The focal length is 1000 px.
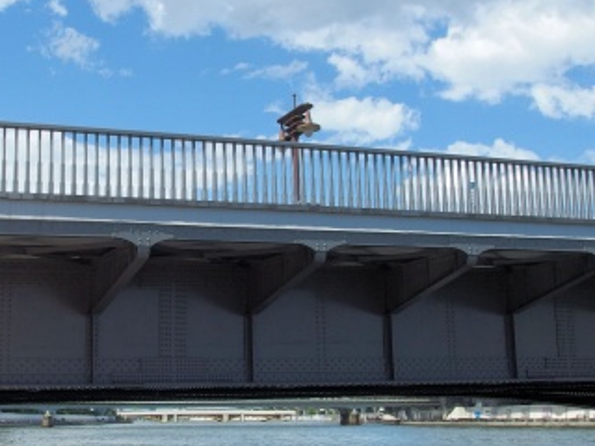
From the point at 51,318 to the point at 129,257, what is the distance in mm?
2034

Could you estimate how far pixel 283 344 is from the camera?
54.0 ft

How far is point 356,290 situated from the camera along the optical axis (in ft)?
56.3

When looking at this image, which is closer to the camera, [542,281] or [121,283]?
[121,283]

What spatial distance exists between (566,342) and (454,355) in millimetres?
2376

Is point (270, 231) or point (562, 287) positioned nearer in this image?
point (270, 231)

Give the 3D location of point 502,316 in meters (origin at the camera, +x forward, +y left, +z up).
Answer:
(18.38, -3.67, -1.70)

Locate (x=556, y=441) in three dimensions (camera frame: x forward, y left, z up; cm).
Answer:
(7815, -1970, -1672)

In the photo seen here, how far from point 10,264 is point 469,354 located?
819 cm

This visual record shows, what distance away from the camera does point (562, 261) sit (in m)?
17.5

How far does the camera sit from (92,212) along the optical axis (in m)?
13.9

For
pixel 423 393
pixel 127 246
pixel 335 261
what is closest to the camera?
pixel 127 246

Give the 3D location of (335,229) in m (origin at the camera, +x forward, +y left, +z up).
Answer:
(15.03, -0.56, -0.10)

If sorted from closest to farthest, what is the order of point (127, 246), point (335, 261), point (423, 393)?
1. point (127, 246)
2. point (335, 261)
3. point (423, 393)

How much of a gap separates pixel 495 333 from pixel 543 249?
2.63 metres

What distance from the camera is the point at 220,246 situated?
14.7m

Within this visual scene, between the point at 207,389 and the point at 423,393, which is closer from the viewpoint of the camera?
the point at 207,389

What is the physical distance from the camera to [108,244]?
46.1 feet

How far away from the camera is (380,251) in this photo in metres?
15.8

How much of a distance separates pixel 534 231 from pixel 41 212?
26.5 feet

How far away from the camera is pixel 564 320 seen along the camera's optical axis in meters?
18.8

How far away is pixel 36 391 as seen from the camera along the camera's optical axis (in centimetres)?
1566

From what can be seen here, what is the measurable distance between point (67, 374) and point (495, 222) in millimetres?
7257
